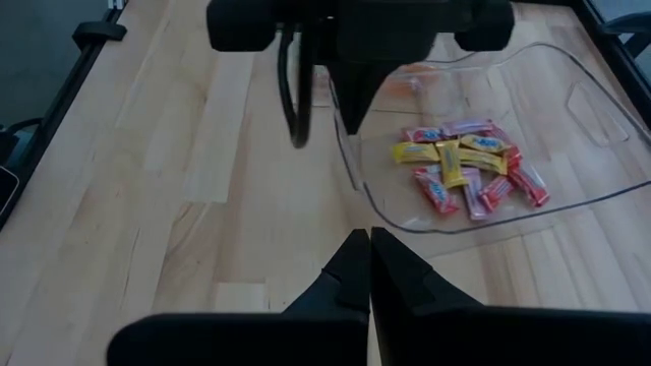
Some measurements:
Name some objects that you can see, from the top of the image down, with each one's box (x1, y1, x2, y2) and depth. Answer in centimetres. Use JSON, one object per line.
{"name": "pink wrapped candy", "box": [442, 118, 494, 137], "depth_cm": 40.9}
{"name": "red wrapped candy", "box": [483, 125, 523, 167], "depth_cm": 37.8}
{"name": "red wrapped candy", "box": [402, 127, 446, 143], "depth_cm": 39.1}
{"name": "yellow wrapped candy", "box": [461, 134, 511, 154], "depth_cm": 38.7}
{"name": "yellow wrapped candy", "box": [436, 140, 469, 188], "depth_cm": 35.8}
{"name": "yellow wrapped candy", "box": [393, 142, 440, 164], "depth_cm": 36.3}
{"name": "yellow wrapped candy", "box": [459, 148, 508, 175], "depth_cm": 37.6}
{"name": "red wrapped candy", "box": [509, 162, 550, 207], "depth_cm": 37.1}
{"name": "pink wrapped candy", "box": [462, 168, 489, 221], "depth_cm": 34.6}
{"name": "red wrapped candy", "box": [414, 173, 460, 215], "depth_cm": 34.8}
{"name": "red wrapped candy", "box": [479, 176, 515, 211], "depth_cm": 35.8}

